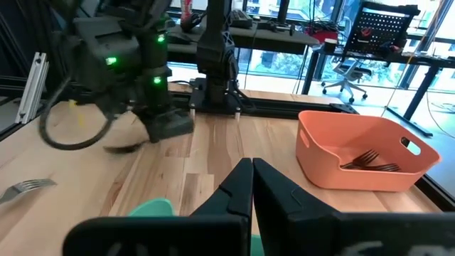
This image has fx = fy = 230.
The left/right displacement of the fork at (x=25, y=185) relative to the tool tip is 27.7 cm to the left.
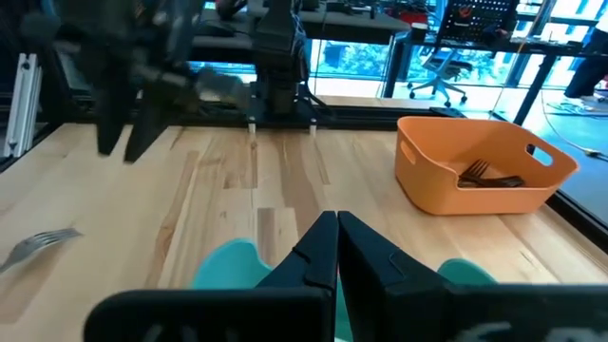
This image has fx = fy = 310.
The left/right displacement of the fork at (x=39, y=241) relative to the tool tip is 26.2 cm to the left.
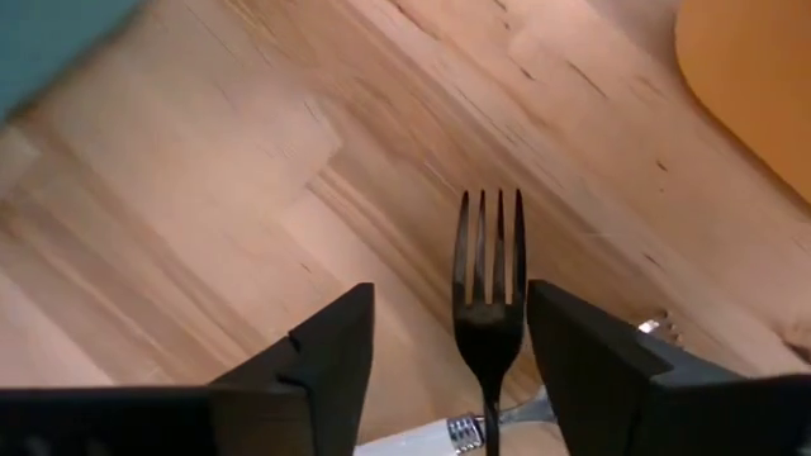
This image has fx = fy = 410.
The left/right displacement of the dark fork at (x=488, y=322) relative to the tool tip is 1.2 cm to the right.
